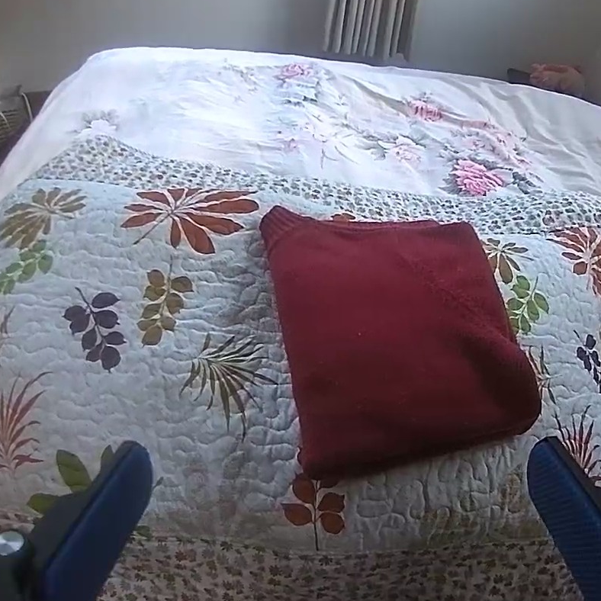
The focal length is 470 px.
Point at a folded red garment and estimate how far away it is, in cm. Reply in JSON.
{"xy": [393, 339], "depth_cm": 43.3}
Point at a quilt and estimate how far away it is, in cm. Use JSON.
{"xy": [95, 399], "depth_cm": 41.9}
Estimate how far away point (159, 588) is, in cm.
38.8
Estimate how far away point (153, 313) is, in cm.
48.7
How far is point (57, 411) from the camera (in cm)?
39.7
